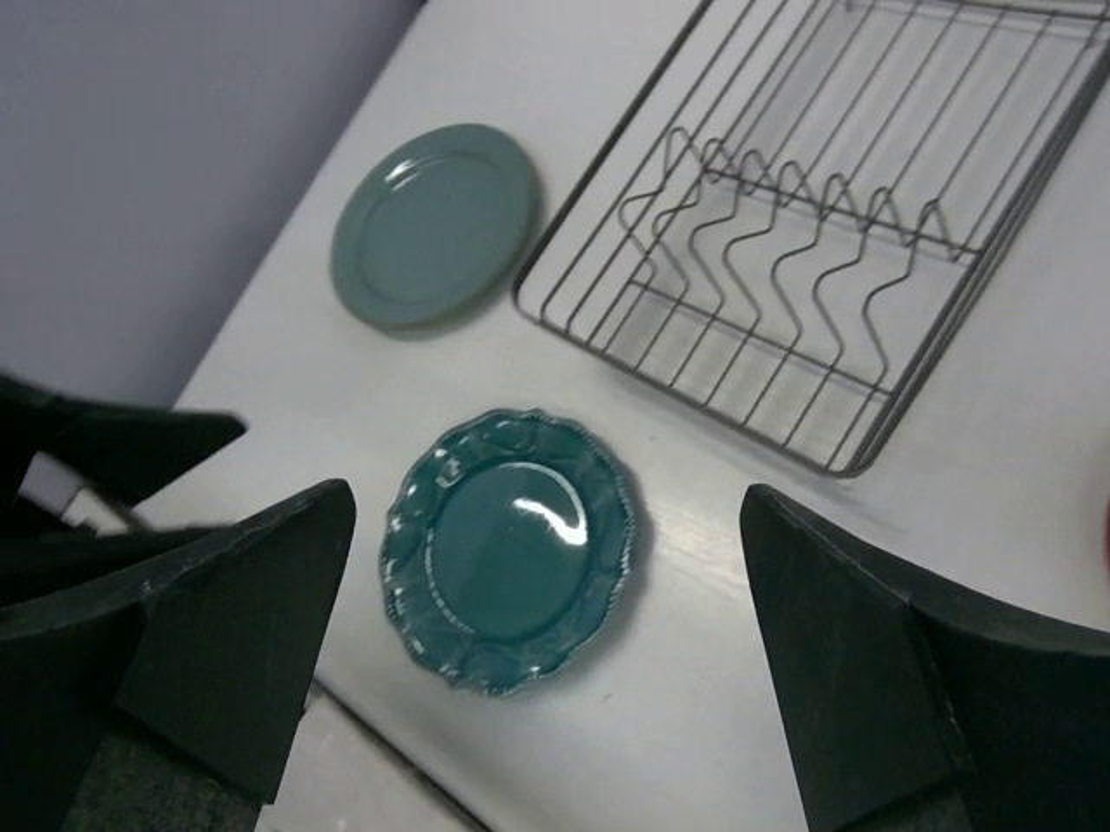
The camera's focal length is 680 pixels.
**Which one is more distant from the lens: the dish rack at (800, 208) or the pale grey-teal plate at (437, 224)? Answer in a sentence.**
Comparing the dish rack at (800, 208) with the pale grey-teal plate at (437, 224), the object at greater depth is the pale grey-teal plate.

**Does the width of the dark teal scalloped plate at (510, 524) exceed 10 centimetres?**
yes

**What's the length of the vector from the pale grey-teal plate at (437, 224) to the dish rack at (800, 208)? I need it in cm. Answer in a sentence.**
Measured point to point, the pale grey-teal plate at (437, 224) and the dish rack at (800, 208) are 33 centimetres apart.

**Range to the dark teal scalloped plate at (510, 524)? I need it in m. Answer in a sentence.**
The z-distance from the camera to the dark teal scalloped plate at (510, 524) is 0.51 metres.

